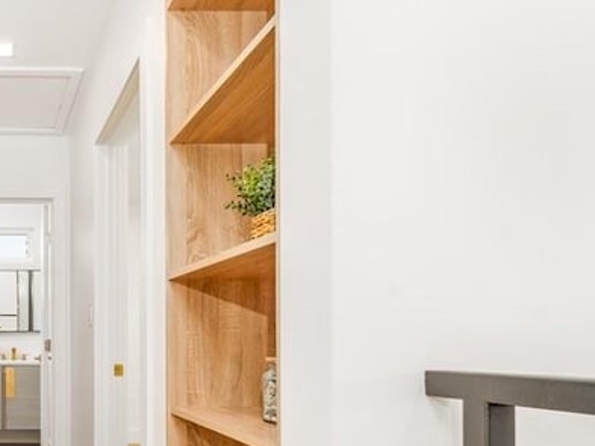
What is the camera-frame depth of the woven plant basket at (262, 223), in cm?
186.2
